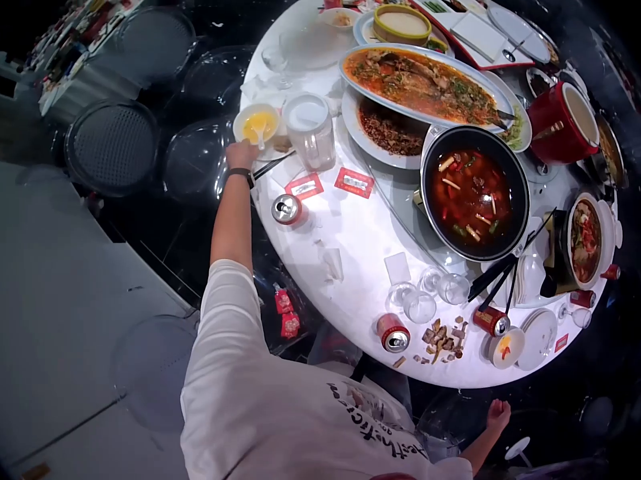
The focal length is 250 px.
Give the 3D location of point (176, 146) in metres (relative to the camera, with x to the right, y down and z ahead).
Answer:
(-0.695, -0.466, 0.991)

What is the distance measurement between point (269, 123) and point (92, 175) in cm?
71.5

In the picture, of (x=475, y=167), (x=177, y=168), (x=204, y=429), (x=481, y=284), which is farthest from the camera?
(x=177, y=168)

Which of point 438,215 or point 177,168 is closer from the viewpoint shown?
point 438,215

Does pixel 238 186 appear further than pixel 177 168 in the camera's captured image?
No

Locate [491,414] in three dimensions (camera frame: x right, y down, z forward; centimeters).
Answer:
(51.7, 50.7, 45.0)

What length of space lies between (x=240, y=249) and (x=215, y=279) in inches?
2.93

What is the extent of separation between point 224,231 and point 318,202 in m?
0.273

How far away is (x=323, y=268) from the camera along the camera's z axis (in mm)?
586

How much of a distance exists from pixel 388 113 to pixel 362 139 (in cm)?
10.6

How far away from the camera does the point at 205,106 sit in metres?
1.133

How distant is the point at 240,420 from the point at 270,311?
38.59 inches

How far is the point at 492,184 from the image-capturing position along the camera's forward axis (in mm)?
426

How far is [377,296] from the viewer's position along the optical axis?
58.5cm

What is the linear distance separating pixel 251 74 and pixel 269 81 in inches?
3.28

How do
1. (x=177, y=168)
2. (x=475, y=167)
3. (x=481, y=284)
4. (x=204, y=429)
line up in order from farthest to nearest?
(x=177, y=168) → (x=481, y=284) → (x=475, y=167) → (x=204, y=429)

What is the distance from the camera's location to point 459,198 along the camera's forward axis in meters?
0.436

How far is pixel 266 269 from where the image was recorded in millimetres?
1043

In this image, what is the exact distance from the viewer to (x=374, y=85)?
1.536 ft

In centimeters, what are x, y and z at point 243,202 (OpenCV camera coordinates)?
(-14.6, -7.3, 45.3)

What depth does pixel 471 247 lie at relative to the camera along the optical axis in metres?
0.432

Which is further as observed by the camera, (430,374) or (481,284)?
(430,374)

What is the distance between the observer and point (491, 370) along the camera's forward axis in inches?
22.05
